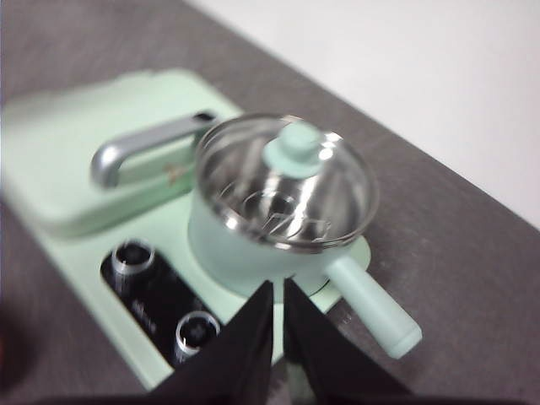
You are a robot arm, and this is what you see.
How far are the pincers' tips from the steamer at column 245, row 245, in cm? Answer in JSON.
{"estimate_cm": 16.6}
